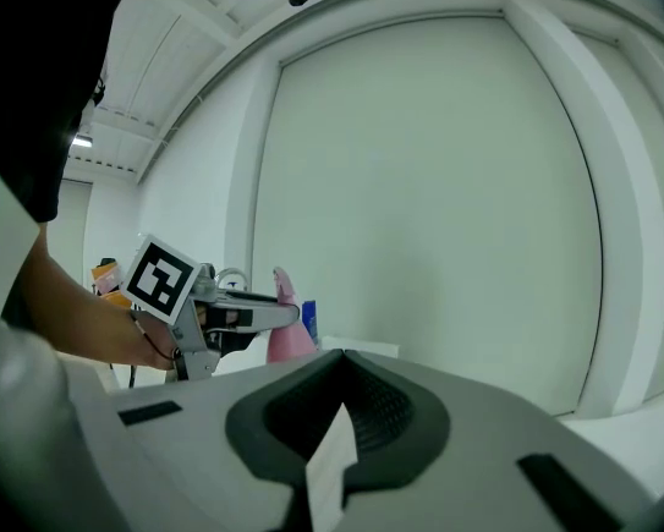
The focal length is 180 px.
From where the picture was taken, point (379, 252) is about 24.9 inches away.
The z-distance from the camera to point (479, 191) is 18.7 inches.
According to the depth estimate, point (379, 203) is 25.0 inches from the camera.
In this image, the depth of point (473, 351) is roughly 18.7 inches.
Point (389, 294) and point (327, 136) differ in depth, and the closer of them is point (389, 294).
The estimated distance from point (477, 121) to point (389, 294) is 29.1 inches.
